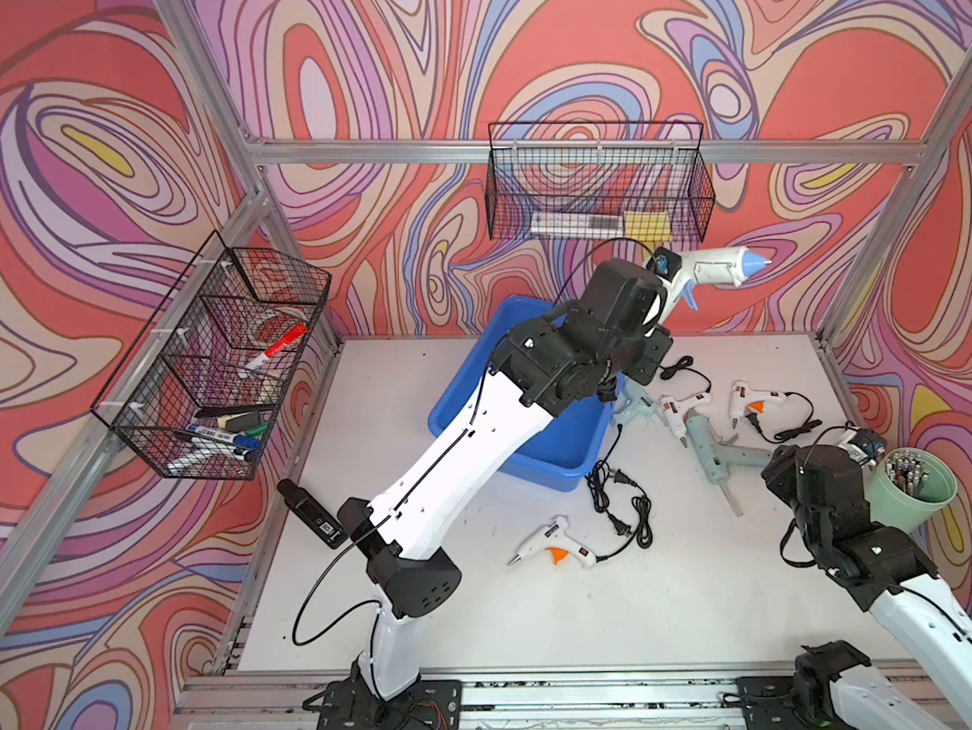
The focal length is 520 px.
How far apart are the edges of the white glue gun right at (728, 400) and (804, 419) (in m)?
0.161
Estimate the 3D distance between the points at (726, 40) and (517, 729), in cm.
108.0
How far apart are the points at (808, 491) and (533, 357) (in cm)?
37.0
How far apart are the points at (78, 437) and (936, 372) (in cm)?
126.5
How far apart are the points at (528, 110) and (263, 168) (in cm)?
48.2
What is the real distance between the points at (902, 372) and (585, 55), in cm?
81.8
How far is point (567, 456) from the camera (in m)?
0.874
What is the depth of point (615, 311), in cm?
47.9
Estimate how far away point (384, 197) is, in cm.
100.0
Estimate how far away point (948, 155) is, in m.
0.894
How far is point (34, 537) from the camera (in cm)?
52.8
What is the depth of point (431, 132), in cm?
91.1
